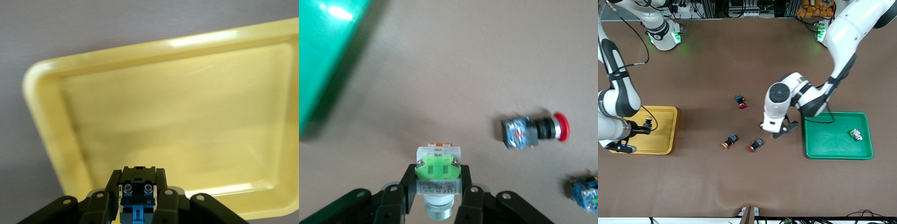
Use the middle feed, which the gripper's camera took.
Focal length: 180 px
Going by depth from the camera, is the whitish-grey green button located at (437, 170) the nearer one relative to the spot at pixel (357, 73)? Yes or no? yes
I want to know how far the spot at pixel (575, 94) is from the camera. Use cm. 24.4 cm
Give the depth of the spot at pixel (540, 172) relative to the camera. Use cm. 26.0 cm
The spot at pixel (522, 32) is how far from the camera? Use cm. 23.4 cm
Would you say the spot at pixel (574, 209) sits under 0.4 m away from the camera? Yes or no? yes
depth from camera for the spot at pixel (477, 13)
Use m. 0.231 m
